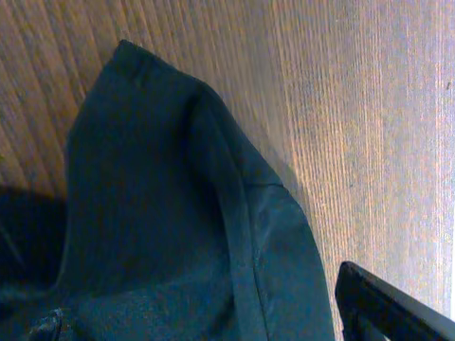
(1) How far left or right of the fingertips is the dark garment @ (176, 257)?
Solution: Left 0.011 meters.
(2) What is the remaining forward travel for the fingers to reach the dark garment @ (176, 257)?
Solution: About 0.017 meters.
